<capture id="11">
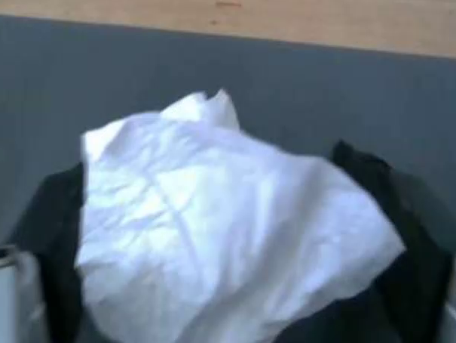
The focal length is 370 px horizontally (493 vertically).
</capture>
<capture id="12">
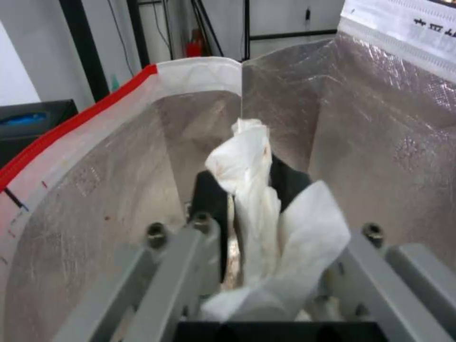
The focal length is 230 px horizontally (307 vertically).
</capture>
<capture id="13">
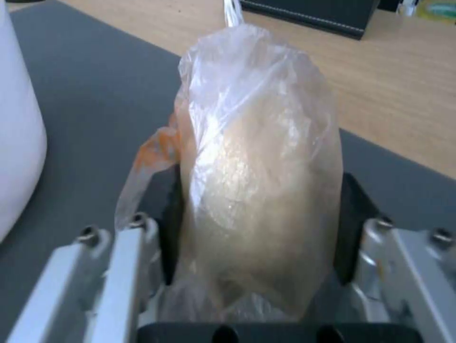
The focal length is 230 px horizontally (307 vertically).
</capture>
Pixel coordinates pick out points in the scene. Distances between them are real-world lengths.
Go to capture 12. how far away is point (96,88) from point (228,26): 221.6 cm
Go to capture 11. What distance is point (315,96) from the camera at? 15.4 cm
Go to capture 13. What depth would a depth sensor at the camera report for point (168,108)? 19.0 cm
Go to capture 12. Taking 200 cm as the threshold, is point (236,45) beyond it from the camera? yes
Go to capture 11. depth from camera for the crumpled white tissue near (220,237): 7.9 cm
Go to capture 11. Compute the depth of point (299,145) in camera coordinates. 14.0 cm
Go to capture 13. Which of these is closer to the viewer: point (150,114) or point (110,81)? point (150,114)
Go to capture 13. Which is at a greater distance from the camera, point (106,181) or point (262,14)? point (262,14)
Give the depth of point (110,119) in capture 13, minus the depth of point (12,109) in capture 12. -43.4 cm
